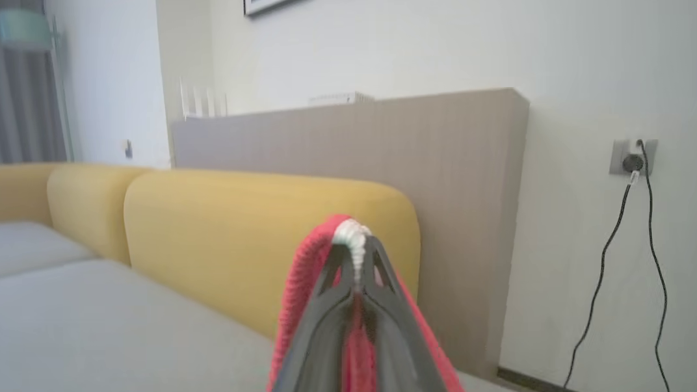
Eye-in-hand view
Between the surface at x=455, y=114 and the surface at x=115, y=365, the object deeper in the scene is the surface at x=455, y=114.
Behind the surface at x=219, y=361, at a greater camera distance, sits the surface at x=595, y=366, by 9.5 inches.
The extra depth of the surface at x=449, y=11 over the wooden panel seen at x=407, y=148 is 6.3 inches.
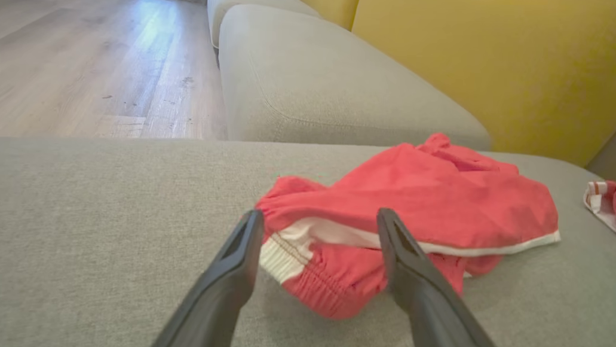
Between the surface at x=397, y=85 and the garment seen at x=414, y=205, the object deeper in the scene is the surface at x=397, y=85.
Behind the surface at x=282, y=213, at a greater camera distance, sits the surface at x=98, y=276, by 0.8 inches.
The extra depth of the surface at x=17, y=53 over the surface at x=600, y=160 is 20.0 inches.
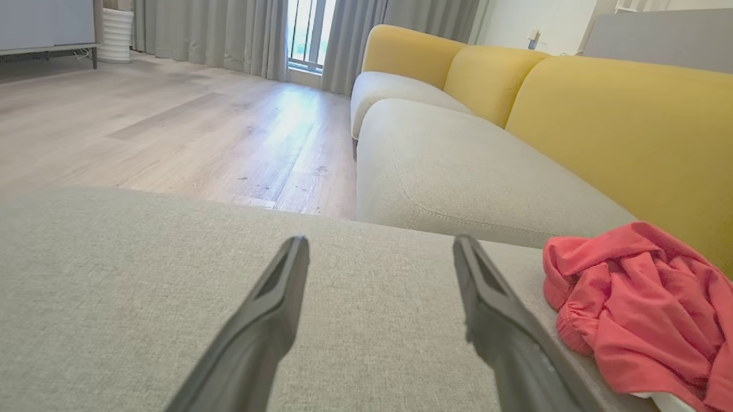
Between the surface at x=92, y=129 and the yellow backrest seen at x=650, y=126, the object deeper in the scene is the surface at x=92, y=129.
The extra depth of the surface at x=158, y=103 over the surface at x=492, y=237 is 55.7 inches.
